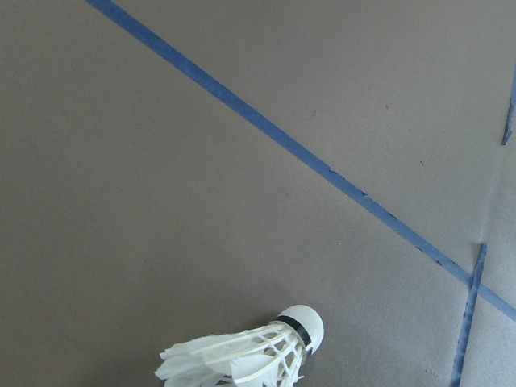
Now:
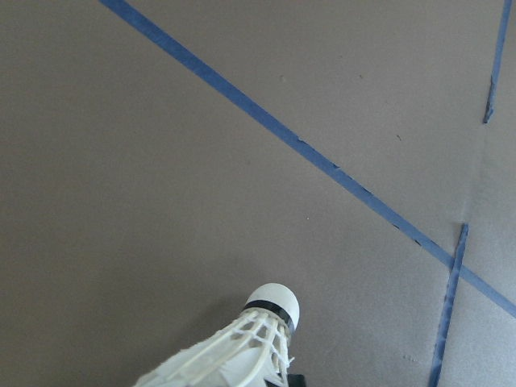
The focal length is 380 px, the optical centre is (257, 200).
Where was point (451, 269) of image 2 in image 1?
[470, 288]
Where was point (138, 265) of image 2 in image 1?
[193, 291]
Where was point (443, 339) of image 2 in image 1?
[462, 353]
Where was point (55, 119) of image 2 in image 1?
[122, 162]
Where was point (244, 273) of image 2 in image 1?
[283, 296]
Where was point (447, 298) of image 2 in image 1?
[466, 315]
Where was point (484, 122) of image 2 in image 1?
[503, 144]
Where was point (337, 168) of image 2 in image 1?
[365, 195]
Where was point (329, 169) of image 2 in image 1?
[358, 197]
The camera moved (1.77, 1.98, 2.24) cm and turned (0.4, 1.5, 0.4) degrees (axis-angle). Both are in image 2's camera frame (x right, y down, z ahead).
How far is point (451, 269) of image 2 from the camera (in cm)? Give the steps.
In image 1: (470, 288)
Lens distortion: small
With the camera's turn undone = (470, 288) rotated by (-0.4, -1.5, -0.4) degrees = (458, 288)
Disparity in y = 288 − 269 = 19 px
Pixels from centre = 288 − 200 = 88 px
Depth = (focal length × move down − pixels from centre × move ahead) / disparity = (380 × 1.98 − 88 × 2.24) / 19 = (752.4 − 197.12) / 19 = 555.28 / 19 = 29.2 cm
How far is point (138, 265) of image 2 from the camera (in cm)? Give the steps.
In image 1: (193, 291)
Lens distortion: small
With the camera's turn undone = (193, 291) rotated by (-0.4, -1.5, -0.4) degrees = (183, 295)
Disparity in x = 183 − 138 = 45 px
Pixels from centre = 183 − 257 = -74 px
Depth = (focal length × move right − pixels from centre × move ahead) / disparity = (380 × 1.77 − (-74) × 2.24) / 45 = (672.6 − (-165.76)) / 45 = 838.36 / 45 = 18.6 cm
